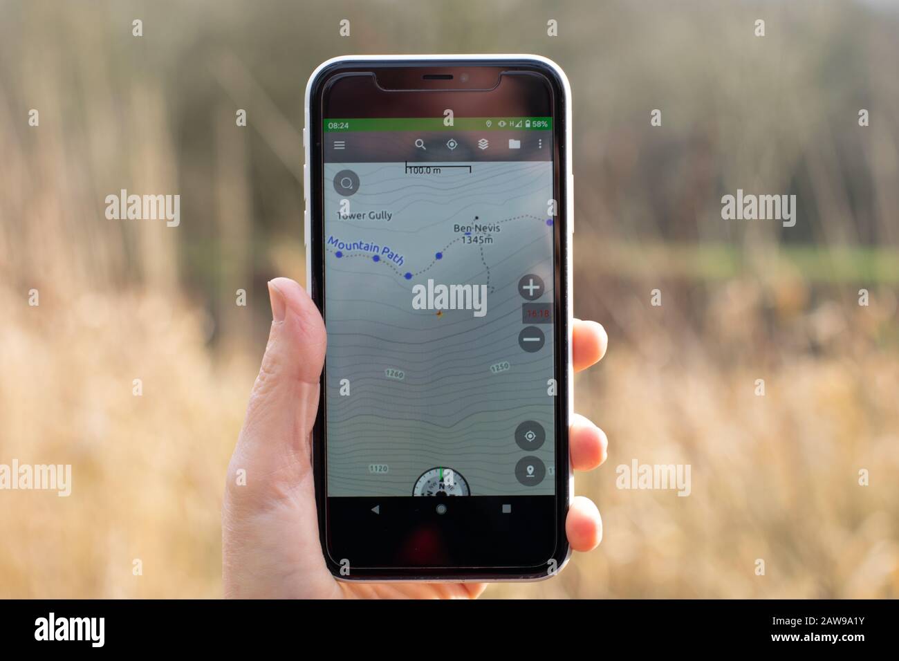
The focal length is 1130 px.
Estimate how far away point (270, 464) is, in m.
0.319
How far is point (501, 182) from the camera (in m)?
0.325
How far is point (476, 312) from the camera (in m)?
0.324
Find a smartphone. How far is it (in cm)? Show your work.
Pixel: (440, 314)
Opposite edges: (437, 59), (448, 580)
Size in the image = √((448 - 437)² + (580 - 59)²) = 521 px
Real size ≈ 15.0 cm
Depth = focal length · real size / size in the image = 1130 · 15.0 / 521 = 32.5 cm
